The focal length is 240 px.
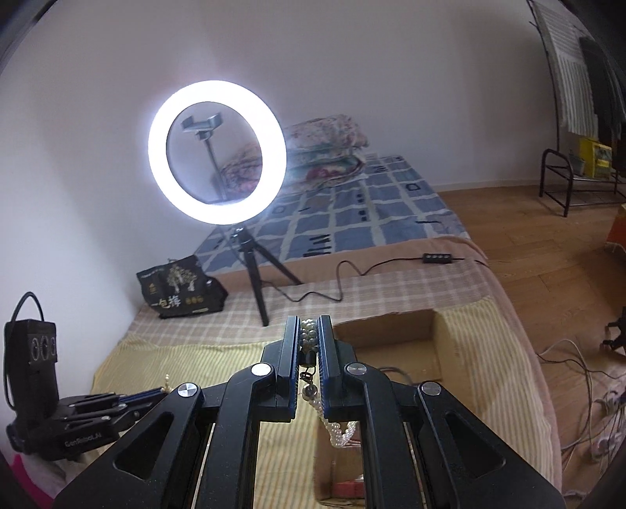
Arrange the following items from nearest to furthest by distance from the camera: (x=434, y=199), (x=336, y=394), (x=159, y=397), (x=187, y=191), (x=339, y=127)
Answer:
(x=336, y=394) < (x=159, y=397) < (x=187, y=191) < (x=434, y=199) < (x=339, y=127)

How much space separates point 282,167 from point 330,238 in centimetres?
39.9

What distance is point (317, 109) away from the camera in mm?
1294

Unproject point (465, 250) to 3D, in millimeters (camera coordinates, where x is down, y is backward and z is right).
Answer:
(-23, -476, 366)

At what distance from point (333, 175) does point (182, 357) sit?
966mm

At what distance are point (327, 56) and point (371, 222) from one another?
3.838 ft

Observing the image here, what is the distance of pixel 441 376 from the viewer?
273 millimetres

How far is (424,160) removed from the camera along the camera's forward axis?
1.377m

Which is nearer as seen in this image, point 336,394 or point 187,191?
point 336,394

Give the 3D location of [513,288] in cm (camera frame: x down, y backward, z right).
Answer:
(10.8, -67.7, 79.4)

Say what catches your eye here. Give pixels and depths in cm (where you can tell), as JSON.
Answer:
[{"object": "black printed bag", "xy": [180, 287], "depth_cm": 53.1}, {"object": "lit ring light", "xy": [217, 153]}]

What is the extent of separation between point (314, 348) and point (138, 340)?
63.9 centimetres

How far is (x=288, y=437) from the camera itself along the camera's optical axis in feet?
0.886

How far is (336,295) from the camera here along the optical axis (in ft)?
1.600

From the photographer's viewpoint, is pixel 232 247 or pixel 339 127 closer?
pixel 232 247

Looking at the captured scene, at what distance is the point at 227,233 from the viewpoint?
100.5 cm

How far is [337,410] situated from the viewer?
63 mm

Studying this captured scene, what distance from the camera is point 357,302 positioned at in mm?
458
